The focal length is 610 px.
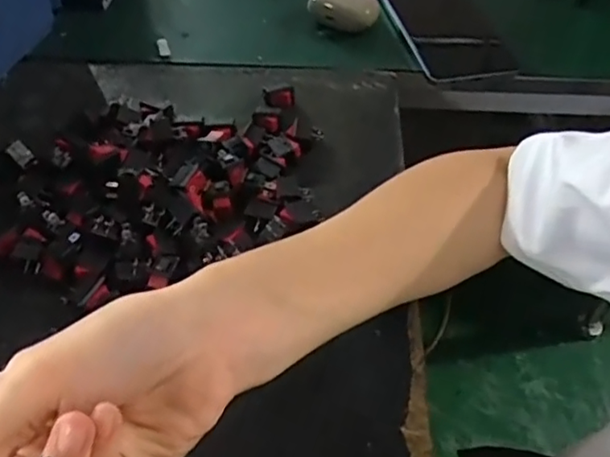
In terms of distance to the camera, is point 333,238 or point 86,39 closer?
point 333,238

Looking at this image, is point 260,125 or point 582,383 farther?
point 582,383

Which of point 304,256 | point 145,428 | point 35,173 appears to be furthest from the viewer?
point 35,173

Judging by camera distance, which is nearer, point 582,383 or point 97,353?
point 97,353

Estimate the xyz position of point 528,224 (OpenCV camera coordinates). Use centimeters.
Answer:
(11.3, -0.2, 30.5)

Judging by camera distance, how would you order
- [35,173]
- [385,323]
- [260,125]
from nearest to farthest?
[385,323]
[35,173]
[260,125]

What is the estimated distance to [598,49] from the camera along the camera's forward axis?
1.747ft

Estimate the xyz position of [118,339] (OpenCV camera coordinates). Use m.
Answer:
(-0.062, 0.037, 0.203)

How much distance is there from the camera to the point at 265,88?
1.459 ft

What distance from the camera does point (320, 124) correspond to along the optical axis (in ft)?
1.385

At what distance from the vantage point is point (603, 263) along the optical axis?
0.308 metres

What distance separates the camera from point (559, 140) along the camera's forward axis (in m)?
0.311

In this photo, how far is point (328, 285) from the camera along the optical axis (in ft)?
0.872

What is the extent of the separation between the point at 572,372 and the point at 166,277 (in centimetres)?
100.7

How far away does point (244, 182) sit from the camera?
362 millimetres

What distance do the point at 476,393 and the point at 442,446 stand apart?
0.113 m

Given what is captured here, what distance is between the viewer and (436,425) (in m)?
1.047

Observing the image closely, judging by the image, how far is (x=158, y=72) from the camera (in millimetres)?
461

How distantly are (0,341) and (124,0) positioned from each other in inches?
13.46

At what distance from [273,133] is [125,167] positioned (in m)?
0.100

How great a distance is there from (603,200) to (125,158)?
25.8 cm

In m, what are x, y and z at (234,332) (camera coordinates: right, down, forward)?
(-0.027, 0.039, 0.230)

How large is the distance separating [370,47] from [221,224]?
0.236 metres
